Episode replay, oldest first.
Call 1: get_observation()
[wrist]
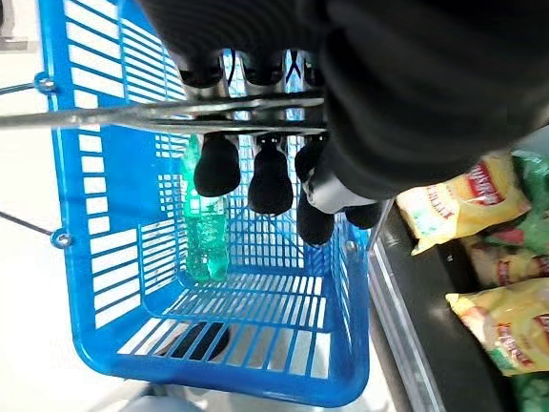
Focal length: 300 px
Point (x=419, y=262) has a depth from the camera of 45.6 cm.
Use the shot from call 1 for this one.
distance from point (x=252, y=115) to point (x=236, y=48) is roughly 3.6 cm
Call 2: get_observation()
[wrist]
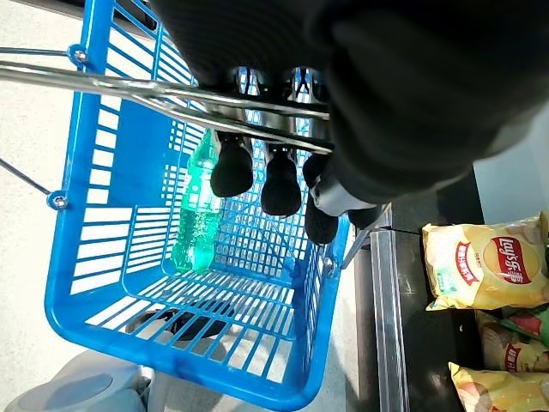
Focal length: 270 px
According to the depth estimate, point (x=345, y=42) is 5.3 cm from the camera.
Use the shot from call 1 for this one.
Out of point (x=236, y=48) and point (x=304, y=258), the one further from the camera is point (x=304, y=258).
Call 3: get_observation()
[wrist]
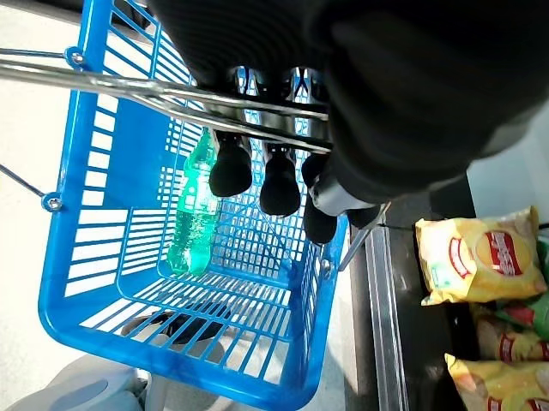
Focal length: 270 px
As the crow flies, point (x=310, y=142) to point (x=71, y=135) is 21.0 cm.
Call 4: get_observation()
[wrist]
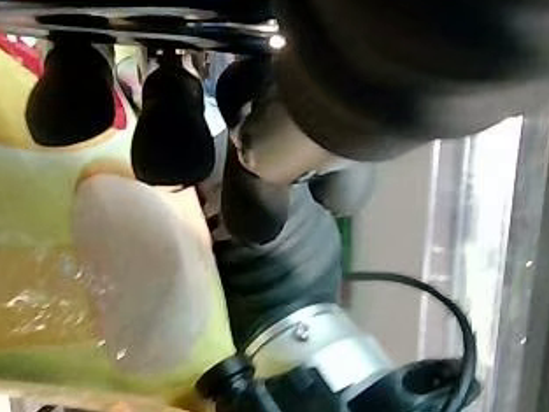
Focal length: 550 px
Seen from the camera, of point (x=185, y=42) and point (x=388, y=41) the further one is point (x=185, y=42).
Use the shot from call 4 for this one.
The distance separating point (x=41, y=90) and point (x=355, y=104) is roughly 7.7 cm.
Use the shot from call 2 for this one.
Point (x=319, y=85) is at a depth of 9.9 cm.
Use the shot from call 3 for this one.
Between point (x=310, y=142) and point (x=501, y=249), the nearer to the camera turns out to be point (x=310, y=142).
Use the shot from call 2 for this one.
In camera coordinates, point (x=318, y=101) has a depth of 10.8 cm.
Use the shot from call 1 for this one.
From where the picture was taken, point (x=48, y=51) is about 22.5 cm away.
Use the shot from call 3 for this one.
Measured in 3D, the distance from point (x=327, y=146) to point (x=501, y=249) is 48.6 cm.
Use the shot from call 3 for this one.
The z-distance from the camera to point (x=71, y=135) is 21.4 cm.
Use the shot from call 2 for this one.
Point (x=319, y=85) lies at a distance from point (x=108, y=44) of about 22.6 cm.
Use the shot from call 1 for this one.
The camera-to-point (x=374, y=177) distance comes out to 7.4 cm.
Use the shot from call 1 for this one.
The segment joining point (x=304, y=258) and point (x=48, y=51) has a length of 35.6 cm.
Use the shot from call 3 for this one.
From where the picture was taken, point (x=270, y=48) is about 6.8 cm away.
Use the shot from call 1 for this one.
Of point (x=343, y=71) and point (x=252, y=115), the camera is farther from point (x=252, y=115).
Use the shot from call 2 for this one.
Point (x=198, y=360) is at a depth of 21.6 cm.
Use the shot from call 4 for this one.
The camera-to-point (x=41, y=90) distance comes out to 11.9 cm.
